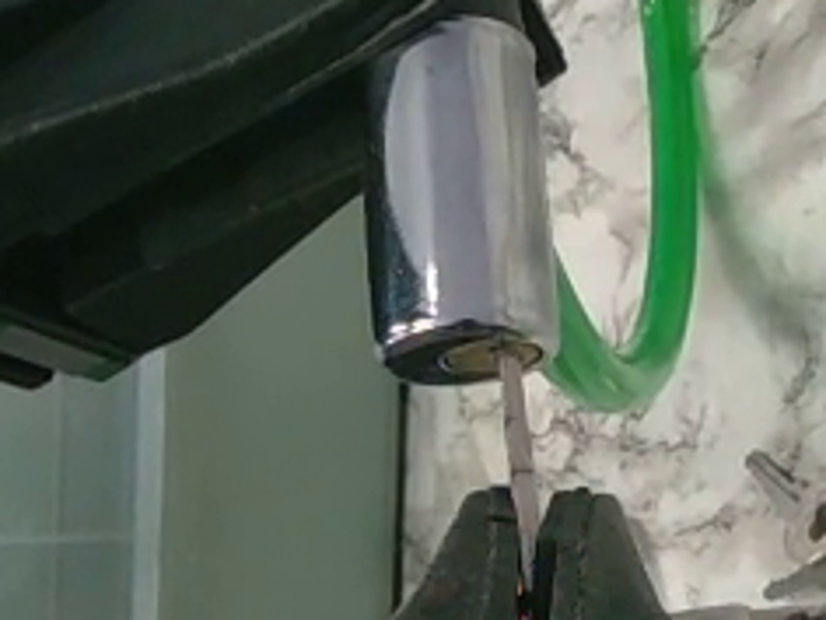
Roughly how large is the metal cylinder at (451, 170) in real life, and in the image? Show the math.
Real size ≈ 4.1 cm
Edges: (439, 28), (471, 380)
Size in the image = sqrt((471 - 439)^2 + (380 - 28)^2) = 353 px
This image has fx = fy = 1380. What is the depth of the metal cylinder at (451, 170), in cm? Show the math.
Depth = focal length * real size / size in the image = 1380 * 4.1 / 353 = 16.0 cm
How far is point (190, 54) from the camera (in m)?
0.165
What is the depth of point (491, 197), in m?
0.157
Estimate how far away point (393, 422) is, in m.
0.606
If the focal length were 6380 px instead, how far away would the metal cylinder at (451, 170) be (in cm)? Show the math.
Depth = focal length * real size / size in the image = 6380 * 4.1 / 353 = 74.1 cm
